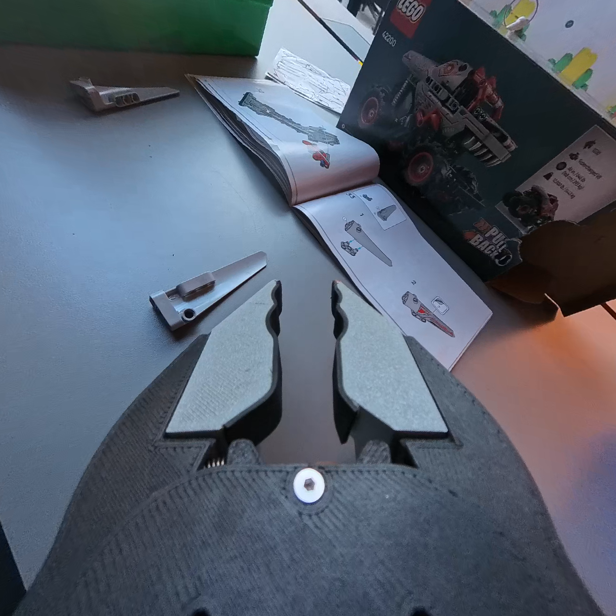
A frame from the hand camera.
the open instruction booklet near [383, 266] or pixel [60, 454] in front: pixel [60, 454]
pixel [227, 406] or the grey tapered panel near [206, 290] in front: pixel [227, 406]
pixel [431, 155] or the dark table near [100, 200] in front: dark table near [100, 200]
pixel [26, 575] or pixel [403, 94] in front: pixel [26, 575]
